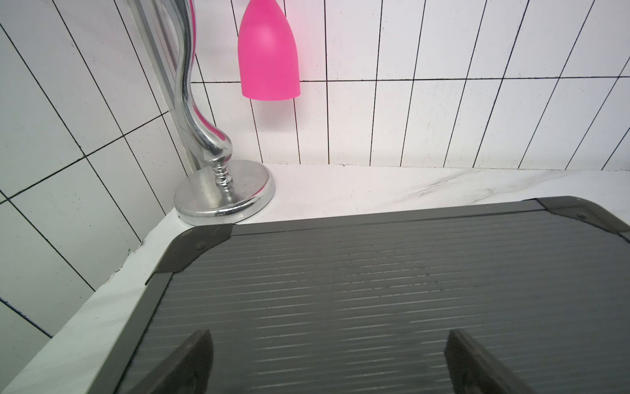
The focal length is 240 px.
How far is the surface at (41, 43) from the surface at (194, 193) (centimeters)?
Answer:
The distance is about 20.5 cm.
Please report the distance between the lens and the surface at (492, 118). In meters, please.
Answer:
The depth is 0.395 m.
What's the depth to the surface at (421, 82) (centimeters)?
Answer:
37.8 cm or so.
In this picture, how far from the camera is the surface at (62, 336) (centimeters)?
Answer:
Roughly 21.9 cm.
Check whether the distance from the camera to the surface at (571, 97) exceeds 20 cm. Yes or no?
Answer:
yes
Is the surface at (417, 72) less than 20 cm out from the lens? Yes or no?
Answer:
no
